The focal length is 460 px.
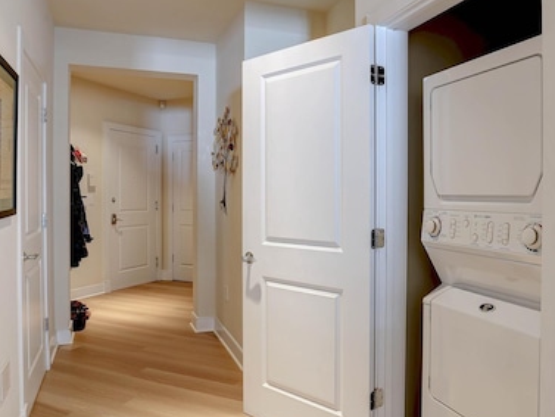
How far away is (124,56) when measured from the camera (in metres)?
3.88

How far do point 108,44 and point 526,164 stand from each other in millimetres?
3471

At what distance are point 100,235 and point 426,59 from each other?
479 cm

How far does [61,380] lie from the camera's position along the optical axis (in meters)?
3.12

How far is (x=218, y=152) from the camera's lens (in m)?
3.91

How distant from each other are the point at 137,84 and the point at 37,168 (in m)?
3.07

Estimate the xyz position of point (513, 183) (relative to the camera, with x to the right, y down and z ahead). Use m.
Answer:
(0.79, -0.08, 1.50)

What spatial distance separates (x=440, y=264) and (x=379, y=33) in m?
1.05

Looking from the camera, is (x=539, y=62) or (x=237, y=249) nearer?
(x=539, y=62)

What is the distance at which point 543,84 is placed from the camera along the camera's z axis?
1.21 meters

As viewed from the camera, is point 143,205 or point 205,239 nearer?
point 205,239

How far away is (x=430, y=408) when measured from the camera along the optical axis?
1922 millimetres

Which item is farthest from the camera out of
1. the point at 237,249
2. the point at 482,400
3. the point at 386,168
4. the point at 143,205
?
the point at 143,205

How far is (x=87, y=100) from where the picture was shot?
222 inches

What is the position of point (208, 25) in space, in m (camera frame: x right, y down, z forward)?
(-0.54, -1.45, 3.67)

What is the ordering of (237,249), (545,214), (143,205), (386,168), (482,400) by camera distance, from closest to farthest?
(545,214) → (482,400) → (386,168) → (237,249) → (143,205)

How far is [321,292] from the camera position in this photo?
224 cm

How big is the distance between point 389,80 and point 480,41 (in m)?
0.77

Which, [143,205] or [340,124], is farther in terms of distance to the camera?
[143,205]

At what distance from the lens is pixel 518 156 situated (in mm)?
1480

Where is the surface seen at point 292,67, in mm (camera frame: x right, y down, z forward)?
(78, -718, 2327)

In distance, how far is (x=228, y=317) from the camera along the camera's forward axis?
372cm

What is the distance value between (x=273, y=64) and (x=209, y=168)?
182 centimetres
